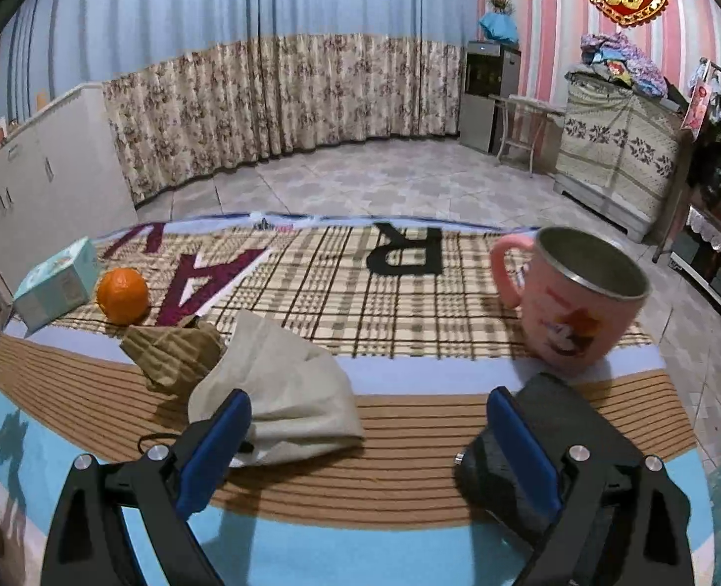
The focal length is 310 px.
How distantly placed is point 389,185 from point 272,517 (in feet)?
5.484

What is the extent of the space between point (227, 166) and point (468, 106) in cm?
206.9

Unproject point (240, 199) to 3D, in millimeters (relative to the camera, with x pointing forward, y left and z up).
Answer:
(1552, 666, 521)

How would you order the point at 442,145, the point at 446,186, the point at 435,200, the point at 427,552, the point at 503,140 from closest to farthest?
the point at 427,552 < the point at 435,200 < the point at 446,186 < the point at 503,140 < the point at 442,145

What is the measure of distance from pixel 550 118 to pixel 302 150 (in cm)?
199.2

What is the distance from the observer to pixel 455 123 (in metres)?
2.468

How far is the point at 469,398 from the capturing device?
0.153m

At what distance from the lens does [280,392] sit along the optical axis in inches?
5.25

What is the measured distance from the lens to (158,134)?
1.503 meters

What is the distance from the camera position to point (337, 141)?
88.56 inches

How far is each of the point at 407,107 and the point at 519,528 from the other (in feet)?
9.074

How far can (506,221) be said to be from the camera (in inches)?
51.88

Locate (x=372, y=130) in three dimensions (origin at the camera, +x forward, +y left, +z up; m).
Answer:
(2.302, -0.093, 1.360)

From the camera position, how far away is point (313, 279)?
0.767ft

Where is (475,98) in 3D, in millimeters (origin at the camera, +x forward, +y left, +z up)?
(2105, -980, 1692)

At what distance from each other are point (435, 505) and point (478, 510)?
0.021 m

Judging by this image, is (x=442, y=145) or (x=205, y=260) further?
(x=442, y=145)

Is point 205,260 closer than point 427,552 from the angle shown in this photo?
No

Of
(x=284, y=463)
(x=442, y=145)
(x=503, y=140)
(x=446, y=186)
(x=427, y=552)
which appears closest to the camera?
(x=427, y=552)

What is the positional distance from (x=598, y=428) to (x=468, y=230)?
218 millimetres

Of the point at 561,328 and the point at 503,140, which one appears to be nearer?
the point at 561,328

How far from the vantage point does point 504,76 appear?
1.821m

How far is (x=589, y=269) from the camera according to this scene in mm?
161
